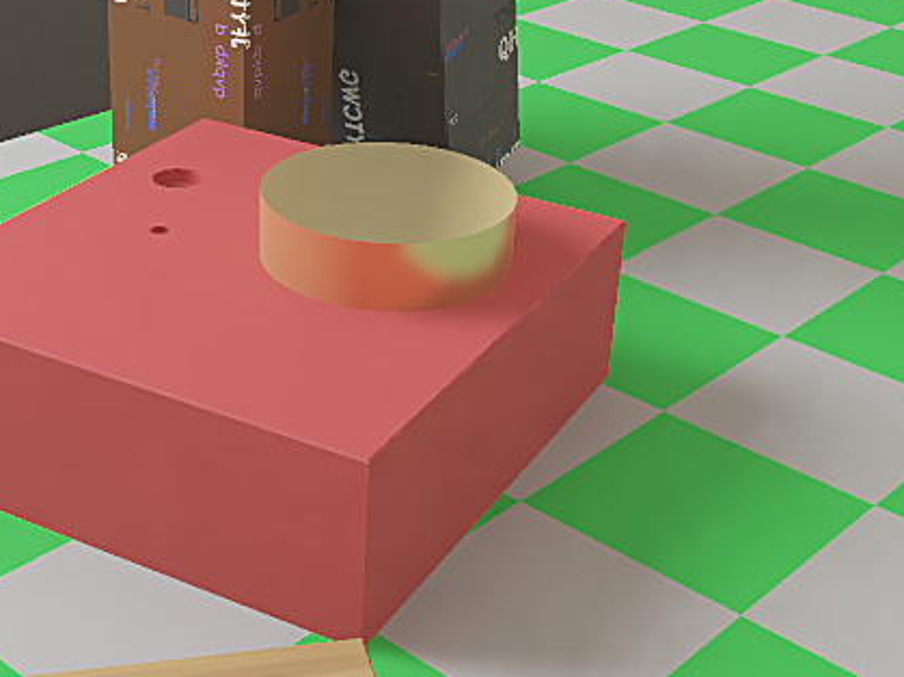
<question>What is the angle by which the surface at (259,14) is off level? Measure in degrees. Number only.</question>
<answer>90</answer>
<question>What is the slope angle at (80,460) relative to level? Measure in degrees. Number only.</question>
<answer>90</answer>
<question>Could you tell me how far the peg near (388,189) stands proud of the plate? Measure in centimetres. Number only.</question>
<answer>1.5</answer>
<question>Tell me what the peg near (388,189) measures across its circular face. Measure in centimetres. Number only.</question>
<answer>5.3</answer>
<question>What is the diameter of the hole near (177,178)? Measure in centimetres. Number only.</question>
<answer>1.2</answer>
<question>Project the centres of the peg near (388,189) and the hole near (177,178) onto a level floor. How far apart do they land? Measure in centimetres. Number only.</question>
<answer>6.0</answer>
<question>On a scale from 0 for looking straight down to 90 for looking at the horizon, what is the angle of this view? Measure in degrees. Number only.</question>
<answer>62</answer>
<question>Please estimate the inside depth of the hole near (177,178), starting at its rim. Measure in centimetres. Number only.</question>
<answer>0.3</answer>
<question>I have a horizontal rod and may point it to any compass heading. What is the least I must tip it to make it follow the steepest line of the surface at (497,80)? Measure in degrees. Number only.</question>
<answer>90</answer>
